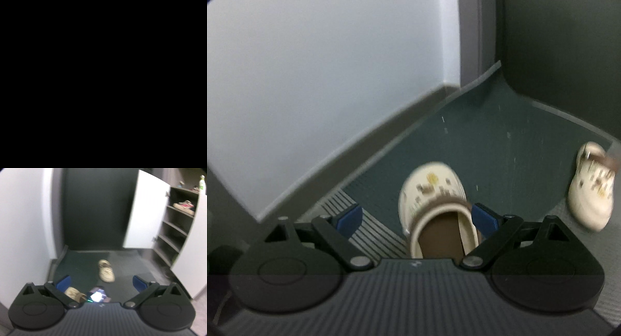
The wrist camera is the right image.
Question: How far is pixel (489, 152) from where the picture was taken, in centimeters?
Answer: Approx. 51.5 cm.

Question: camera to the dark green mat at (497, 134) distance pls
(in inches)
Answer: Approx. 22.3 in.

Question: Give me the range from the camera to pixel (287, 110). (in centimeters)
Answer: Approx. 28.6 cm.

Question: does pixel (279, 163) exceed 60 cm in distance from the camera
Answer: No.

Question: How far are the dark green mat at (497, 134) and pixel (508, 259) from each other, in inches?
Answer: Approx. 22.4 in.

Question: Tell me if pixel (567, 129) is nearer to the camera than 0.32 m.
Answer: No.

